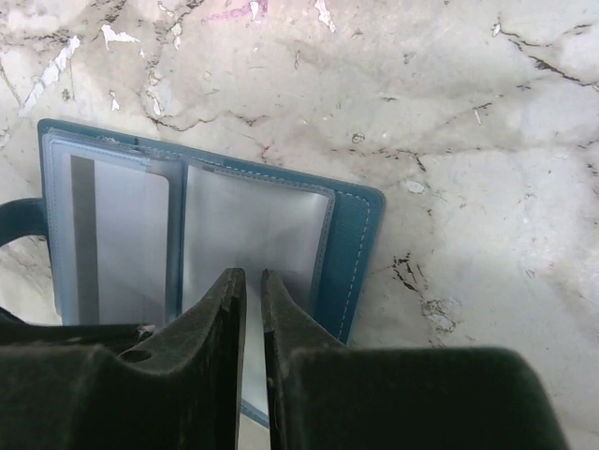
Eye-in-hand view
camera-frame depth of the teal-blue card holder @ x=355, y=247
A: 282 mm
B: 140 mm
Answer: B
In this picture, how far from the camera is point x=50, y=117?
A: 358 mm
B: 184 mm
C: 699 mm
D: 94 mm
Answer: B
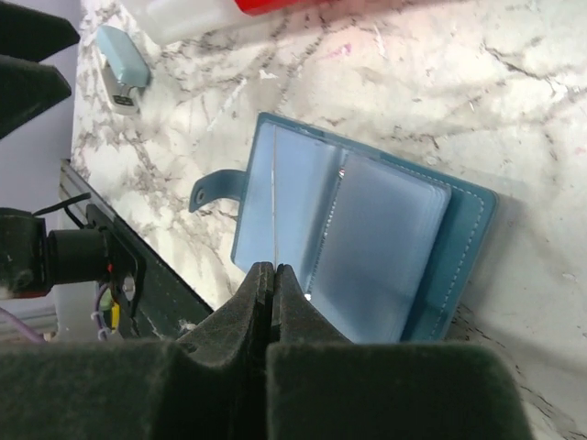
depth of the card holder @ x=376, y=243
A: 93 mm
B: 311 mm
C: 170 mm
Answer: C
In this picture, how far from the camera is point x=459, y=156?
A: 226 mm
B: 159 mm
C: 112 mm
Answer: B
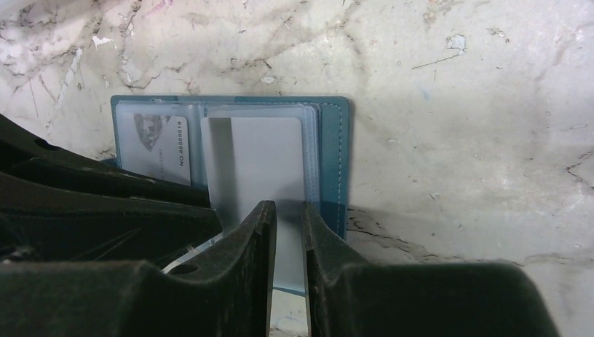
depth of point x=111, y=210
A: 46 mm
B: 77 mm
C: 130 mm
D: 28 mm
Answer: C
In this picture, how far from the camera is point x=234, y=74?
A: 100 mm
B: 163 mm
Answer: B
